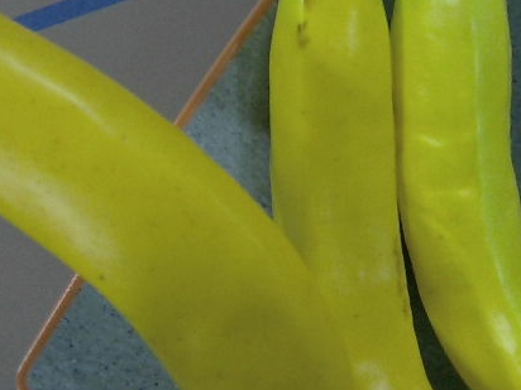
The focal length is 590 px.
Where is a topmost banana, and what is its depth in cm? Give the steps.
Position in the image: (333, 150)
Opposite edges: (273, 193), (395, 175)
Span in the image = √((395 − 273)² + (193 − 175)²) = 123 px
Physical span ≈ 3.8 cm
Distance = focal length × physical span ÷ span in the image = 590 × 3.8 ÷ 123 = 18.2 cm
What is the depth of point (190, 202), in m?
0.108
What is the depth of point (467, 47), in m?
0.179
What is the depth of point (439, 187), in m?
0.179
